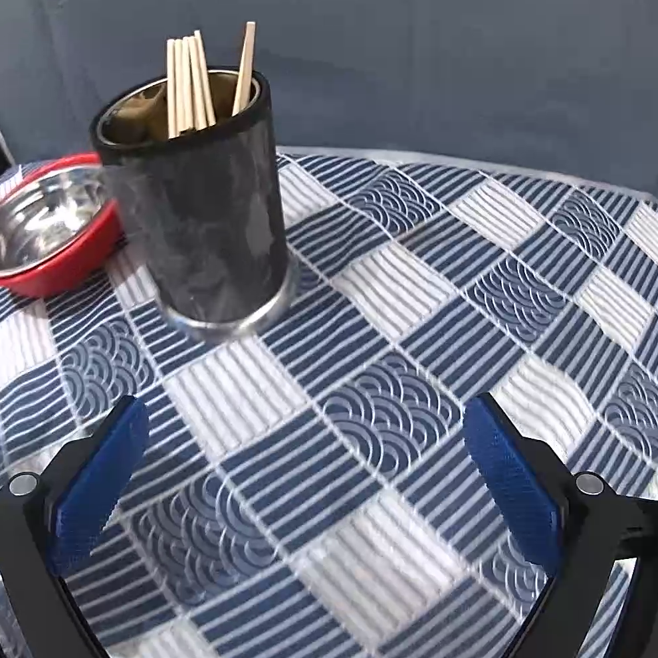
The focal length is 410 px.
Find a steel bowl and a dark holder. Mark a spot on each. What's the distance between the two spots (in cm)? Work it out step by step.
Steel bowl: at (38, 226), depth ≈ 36.3 cm
Dark holder: at (203, 223), depth ≈ 21.7 cm
Difference across the image ≈ 22.3 cm
Depth difference = 36.3 − 21.7 = 14.6 cm
Distance = √(difference across the image² + depth difference²) = √(22.3² + 14.6²) = 26.7 cm
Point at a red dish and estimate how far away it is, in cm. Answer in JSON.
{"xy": [69, 270], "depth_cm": 29.9}
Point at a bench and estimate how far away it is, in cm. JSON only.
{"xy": [534, 310], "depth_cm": 29.2}
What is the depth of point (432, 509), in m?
0.208
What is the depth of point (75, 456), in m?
0.080
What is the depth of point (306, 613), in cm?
17.5
